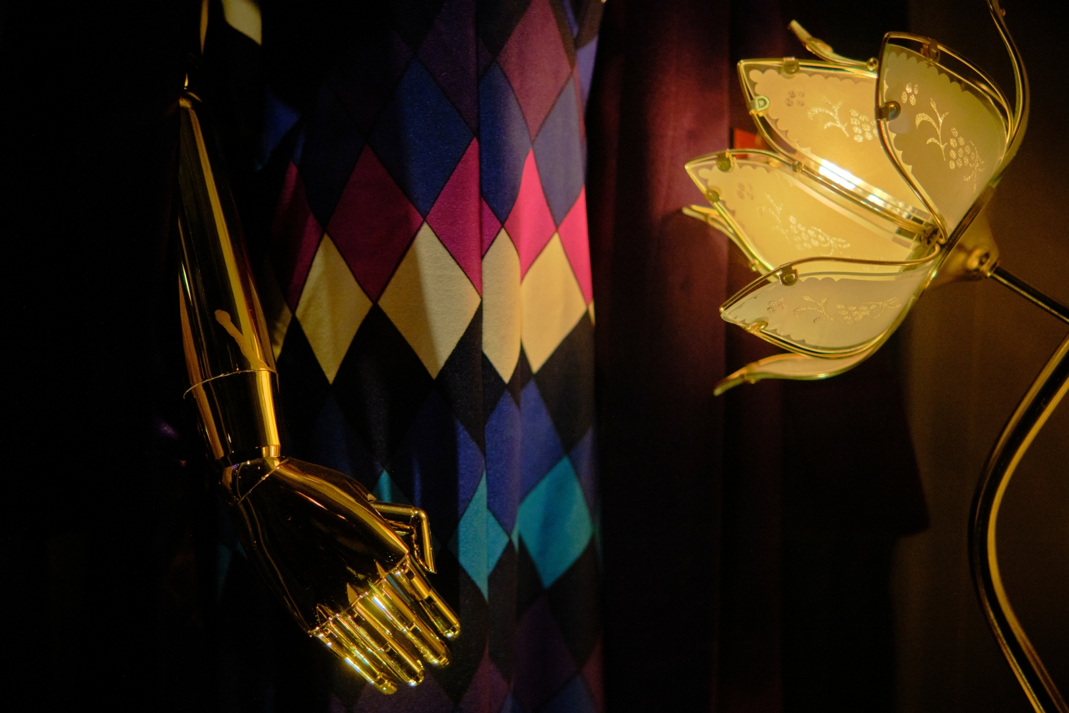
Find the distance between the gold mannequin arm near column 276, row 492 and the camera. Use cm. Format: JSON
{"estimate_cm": 48.3}
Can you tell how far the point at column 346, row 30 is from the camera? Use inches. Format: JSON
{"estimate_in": 22.9}
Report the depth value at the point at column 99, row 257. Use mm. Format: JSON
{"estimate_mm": 491}
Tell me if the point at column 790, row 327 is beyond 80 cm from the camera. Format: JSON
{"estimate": false}
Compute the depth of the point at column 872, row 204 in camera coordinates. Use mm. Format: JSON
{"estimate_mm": 590}
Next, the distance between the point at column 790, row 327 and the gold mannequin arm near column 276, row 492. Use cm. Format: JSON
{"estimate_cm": 39.5}
